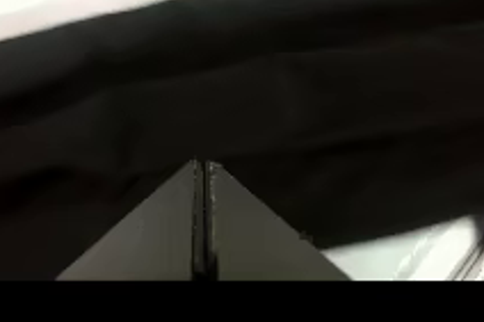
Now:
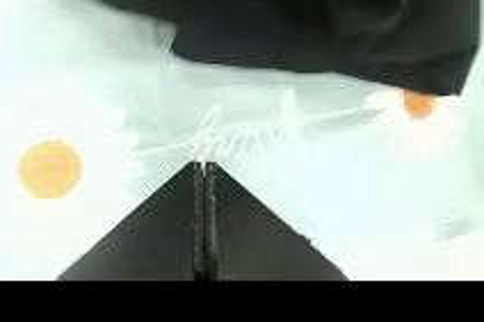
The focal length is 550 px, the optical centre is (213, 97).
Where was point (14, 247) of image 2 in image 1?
out of view
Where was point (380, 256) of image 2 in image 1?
out of view
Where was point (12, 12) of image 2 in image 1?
out of view
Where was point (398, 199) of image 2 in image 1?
out of view
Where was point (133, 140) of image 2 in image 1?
out of view
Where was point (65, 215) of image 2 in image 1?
out of view
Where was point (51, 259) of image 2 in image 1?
out of view
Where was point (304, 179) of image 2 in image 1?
out of view
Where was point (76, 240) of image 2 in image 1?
out of view
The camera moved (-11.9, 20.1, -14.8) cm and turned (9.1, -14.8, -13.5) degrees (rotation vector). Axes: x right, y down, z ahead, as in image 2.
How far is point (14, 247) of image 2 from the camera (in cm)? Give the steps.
Match in image 1: out of view, so can't triangulate
Estimated depth ≈ 33.1 cm
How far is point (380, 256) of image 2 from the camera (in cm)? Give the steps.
Match in image 1: out of view, so can't triangulate
Estimated depth ≈ 45.3 cm
